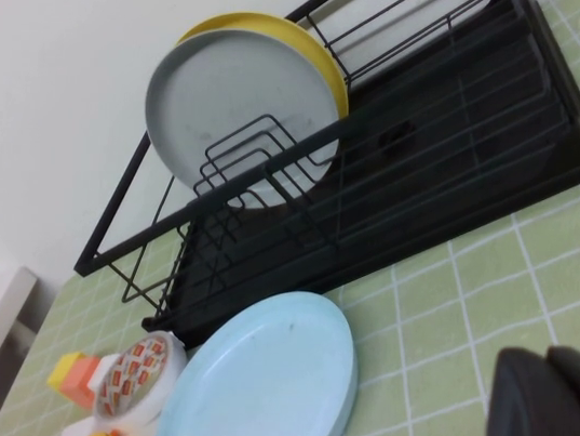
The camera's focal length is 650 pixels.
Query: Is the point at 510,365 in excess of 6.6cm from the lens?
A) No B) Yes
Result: B
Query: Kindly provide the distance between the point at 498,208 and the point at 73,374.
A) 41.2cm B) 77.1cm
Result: A
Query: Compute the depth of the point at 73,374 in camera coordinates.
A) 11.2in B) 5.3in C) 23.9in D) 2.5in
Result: C
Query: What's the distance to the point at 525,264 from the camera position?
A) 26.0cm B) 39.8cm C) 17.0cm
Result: B
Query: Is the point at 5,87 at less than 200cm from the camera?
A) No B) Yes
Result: B
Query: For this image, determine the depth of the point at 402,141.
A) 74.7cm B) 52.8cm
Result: B
